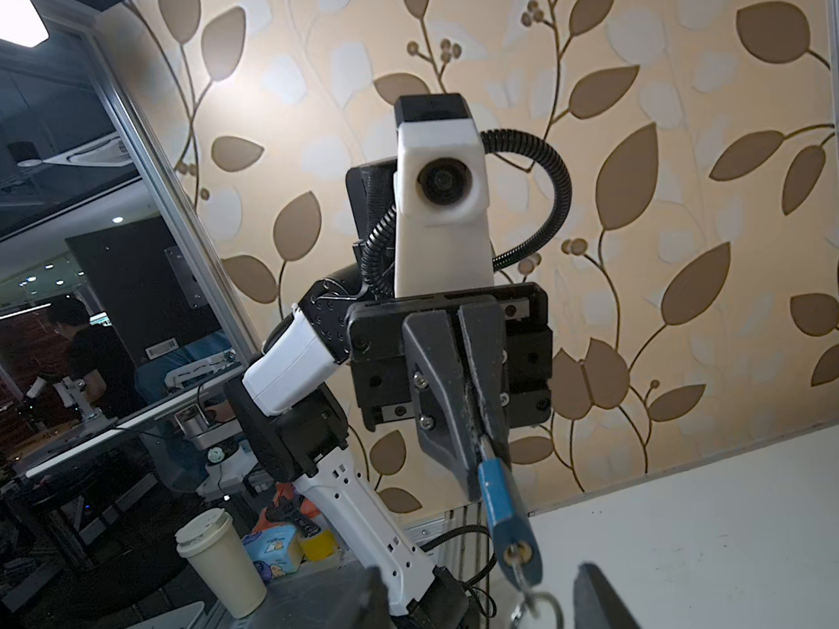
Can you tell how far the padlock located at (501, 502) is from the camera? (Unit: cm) 12.1 centimeters
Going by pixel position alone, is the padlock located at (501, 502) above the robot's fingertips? yes
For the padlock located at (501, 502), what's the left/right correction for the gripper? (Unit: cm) 0.7 centimeters right
